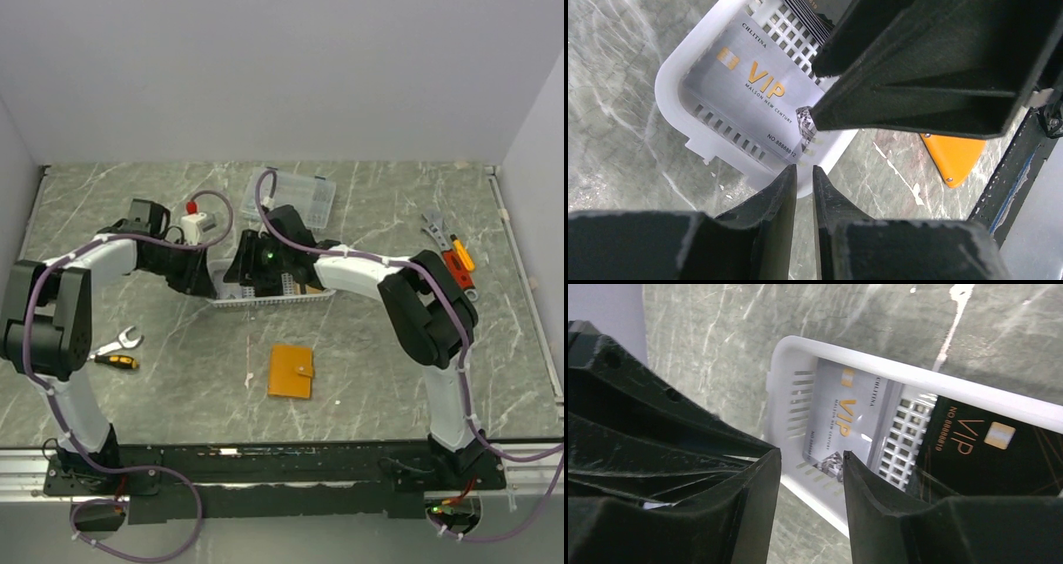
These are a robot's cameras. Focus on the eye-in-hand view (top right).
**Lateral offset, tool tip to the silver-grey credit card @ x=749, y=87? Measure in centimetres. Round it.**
Left by 3 centimetres.

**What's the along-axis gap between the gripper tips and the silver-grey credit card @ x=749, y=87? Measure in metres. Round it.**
0.04 metres.

